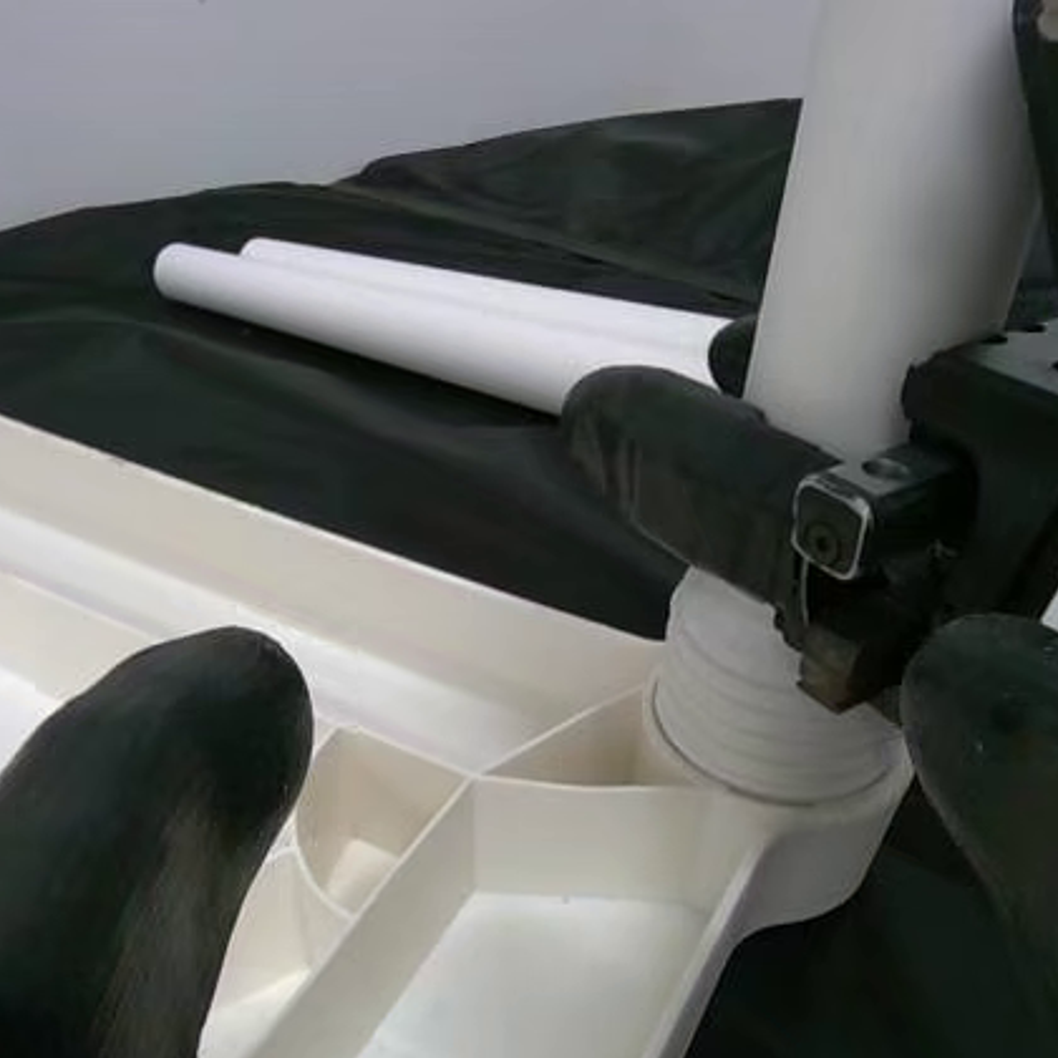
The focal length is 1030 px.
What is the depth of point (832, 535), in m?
0.129
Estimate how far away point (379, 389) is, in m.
0.441
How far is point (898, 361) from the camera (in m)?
0.141
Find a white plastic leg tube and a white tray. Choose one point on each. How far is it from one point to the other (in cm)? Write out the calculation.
White plastic leg tube: pixel (515, 358), depth ≈ 40.2 cm
White tray: pixel (500, 905), depth ≈ 22.5 cm
Offset in the image plane ≈ 16.2 cm
Depth offset = 40.2 − 22.5 = 17.7 cm
Straight-line distance = √(offset in the image plane² + depth offset²) = √(16.2² + 17.7²) = 24.0 cm
